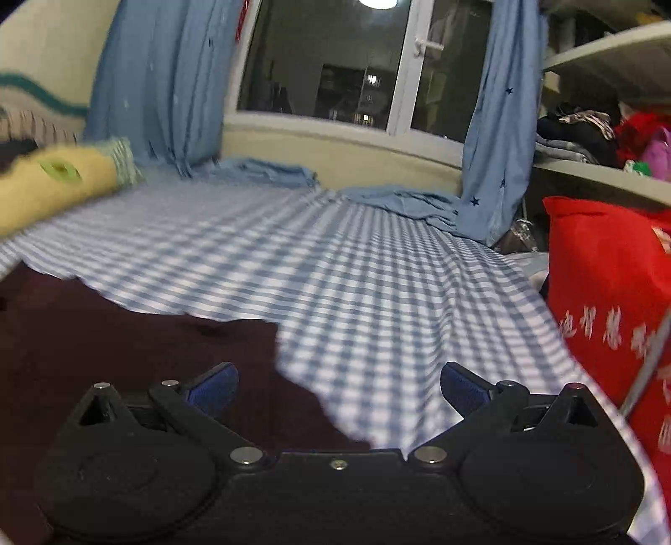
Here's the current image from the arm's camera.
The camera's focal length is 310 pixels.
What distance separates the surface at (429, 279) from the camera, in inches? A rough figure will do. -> That's 25 inches.
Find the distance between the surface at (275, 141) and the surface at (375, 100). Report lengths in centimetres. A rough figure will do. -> Approximately 52 centimetres.
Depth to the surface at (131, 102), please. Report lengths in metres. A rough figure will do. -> Depth: 1.19 metres.
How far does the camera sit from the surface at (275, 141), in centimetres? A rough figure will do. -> I'd estimate 134 centimetres.
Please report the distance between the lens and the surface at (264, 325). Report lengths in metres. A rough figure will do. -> Looks like 0.37 metres.
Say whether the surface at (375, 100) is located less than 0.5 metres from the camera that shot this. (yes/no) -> No.
